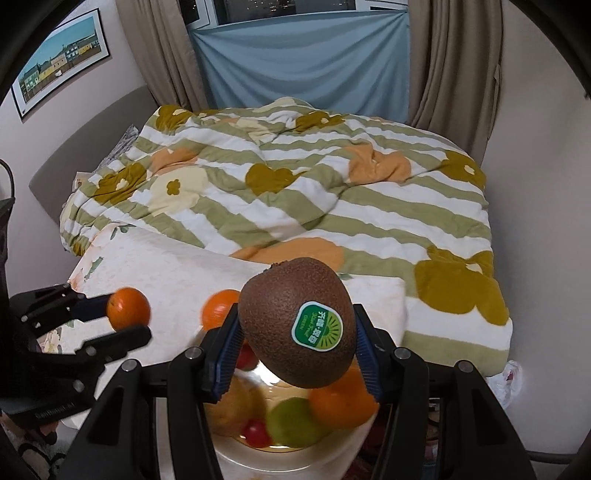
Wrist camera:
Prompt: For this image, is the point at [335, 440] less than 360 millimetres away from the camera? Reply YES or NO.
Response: YES

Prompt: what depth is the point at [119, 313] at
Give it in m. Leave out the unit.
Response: 0.115

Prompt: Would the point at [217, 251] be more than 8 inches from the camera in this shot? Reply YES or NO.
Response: YES

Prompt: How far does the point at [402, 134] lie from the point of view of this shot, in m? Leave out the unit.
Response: 0.799

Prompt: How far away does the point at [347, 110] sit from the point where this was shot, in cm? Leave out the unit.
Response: 113.2

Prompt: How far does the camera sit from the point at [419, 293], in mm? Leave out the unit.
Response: 367

